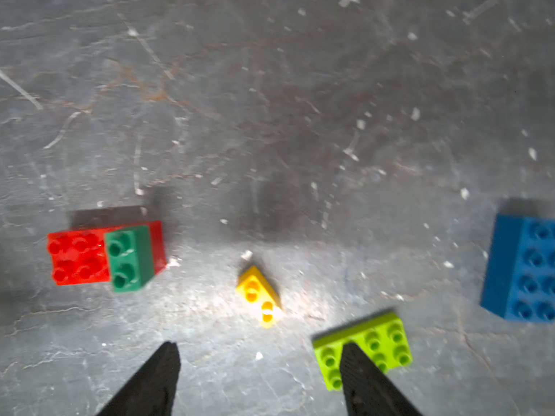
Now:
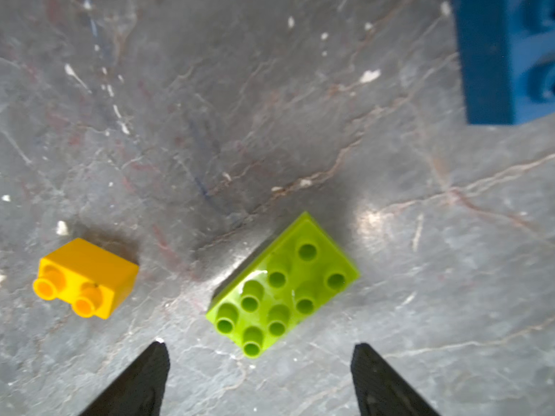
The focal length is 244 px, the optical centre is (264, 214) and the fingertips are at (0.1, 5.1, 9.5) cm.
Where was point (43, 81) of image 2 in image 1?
[296, 182]
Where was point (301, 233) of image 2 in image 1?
[394, 325]
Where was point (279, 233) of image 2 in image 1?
[374, 318]
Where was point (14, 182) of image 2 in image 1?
[237, 216]
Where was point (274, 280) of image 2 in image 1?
[372, 345]
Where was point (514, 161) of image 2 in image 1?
[492, 331]
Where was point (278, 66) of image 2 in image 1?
[412, 239]
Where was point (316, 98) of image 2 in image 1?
[422, 261]
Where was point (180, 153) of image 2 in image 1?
[345, 252]
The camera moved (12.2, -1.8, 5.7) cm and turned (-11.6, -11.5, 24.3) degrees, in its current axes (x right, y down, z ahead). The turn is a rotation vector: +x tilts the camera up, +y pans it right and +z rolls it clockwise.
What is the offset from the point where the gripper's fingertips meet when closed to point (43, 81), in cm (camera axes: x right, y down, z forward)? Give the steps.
Same point in image 1: (296, 182)
Lens distortion: small
Corrected for the turn = (296, 182) rotated by (11.6, 11.5, -24.3) degrees = (321, 106)
Shift in x = 321 - 43 = 278 px
Pixels from centre = 321 - 264 = 57 px
Depth = (focal length × move right - pixels from centre × move ahead) / shift = (244 × 12.2 - 57 × 5.7) / 278 = (2976.8 - 324.9) / 278 = 2651.9 / 278 = 9.5 cm
Right of the camera ≈ -8.6 cm
Down from the camera ≈ -4.9 cm
Offset = (right, down, depth) - fingertips = (-8.6, -4.9, 9.5) - (0.1, 5.1, 9.5) = (-8.7, -10.0, 0.0) cm
Between the fingers? no
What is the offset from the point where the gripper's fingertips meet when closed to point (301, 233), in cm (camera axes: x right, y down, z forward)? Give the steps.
Same point in image 1: (394, 325)
Lens distortion: small
Corrected for the turn = (394, 325) rotated by (11.6, 11.5, -24.3) degrees = (485, 204)
Shift in x = 485 - 301 = 184 px
Pixels from centre = 485 - 264 = 221 px
Depth = (focal length × move right - pixels from centre × move ahead) / shift = (244 × 12.2 - 221 × 5.7) / 184 = (2976.8 - 1259.7) / 184 = 1717.1 / 184 = 9.3 cm
Right of the camera = (x - centre x) × depth / focal length = (301 - 264) × 9.3 / 244 = 1.4 cm
Down from the camera = (y - centre y) × depth / focal length = (233 - 214) × 9.3 / 244 = 0.7 cm
Offset = (right, down, depth) - fingertips = (1.4, 0.7, 9.3) - (0.1, 5.1, 9.5) = (1.3, -4.4, -0.2) cm
Between the fingers? no
